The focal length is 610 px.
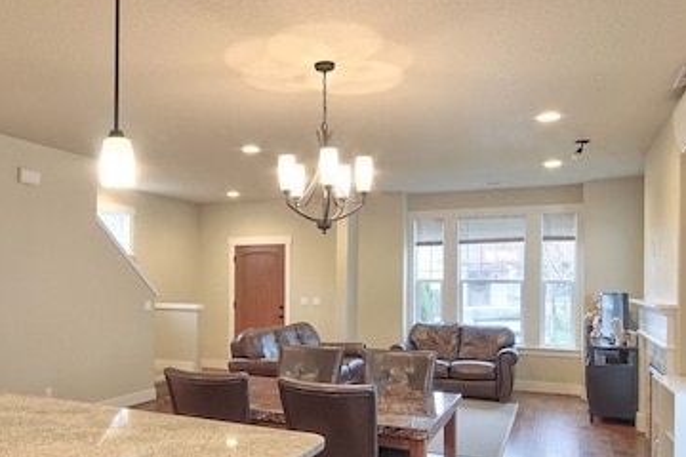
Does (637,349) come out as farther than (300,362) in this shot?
Yes

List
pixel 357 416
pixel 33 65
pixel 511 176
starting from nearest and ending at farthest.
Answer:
1. pixel 357 416
2. pixel 33 65
3. pixel 511 176

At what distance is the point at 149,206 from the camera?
8.37m

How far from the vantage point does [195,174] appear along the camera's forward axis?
6.78 meters

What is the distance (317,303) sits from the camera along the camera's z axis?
357 inches

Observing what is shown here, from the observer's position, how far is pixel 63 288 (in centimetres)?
534

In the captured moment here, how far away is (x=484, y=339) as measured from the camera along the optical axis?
764 cm

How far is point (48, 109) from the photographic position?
13.7 feet

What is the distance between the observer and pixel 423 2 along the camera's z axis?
2.74m

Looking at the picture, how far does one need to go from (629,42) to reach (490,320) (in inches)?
213

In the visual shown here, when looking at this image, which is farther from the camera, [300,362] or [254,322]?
[254,322]

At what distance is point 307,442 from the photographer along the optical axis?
1.75m

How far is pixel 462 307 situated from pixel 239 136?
14.6ft

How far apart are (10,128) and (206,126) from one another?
5.15 ft

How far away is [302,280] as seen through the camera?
29.9 ft

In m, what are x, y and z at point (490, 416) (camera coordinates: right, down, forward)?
(1.49, 1.94, 6.31)

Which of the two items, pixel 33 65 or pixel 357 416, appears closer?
pixel 357 416

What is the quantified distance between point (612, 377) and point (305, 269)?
14.5 ft

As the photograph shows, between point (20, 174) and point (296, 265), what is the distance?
478 centimetres

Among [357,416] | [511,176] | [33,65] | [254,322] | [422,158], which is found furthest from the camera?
[254,322]

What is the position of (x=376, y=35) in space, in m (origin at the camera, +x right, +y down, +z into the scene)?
(0.14, -0.91, 3.06)

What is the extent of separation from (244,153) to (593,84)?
3003 millimetres

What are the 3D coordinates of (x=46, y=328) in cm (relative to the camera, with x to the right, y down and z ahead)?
(-264, 89, 511)
